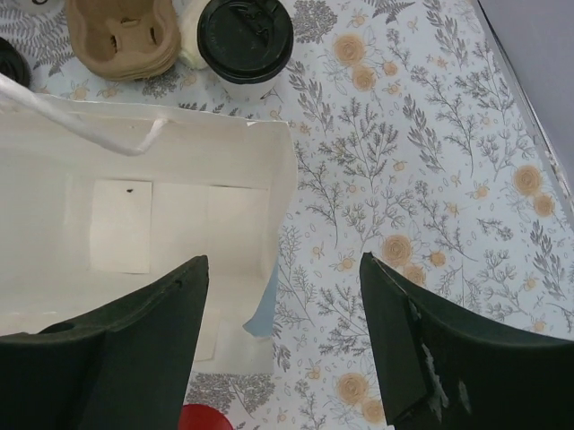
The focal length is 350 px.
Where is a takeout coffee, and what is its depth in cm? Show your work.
Pixel: (244, 35)
Edges: (199, 51), (291, 51)
Span in pixels = 291 - 199 = 92 px
Actual span ≈ 8.5 cm
Distance = focal length · actual span / span in pixels = 350 · 8.5 / 92 = 32.3 cm
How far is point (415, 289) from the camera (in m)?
0.106
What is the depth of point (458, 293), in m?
0.452
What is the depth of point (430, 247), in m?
0.450
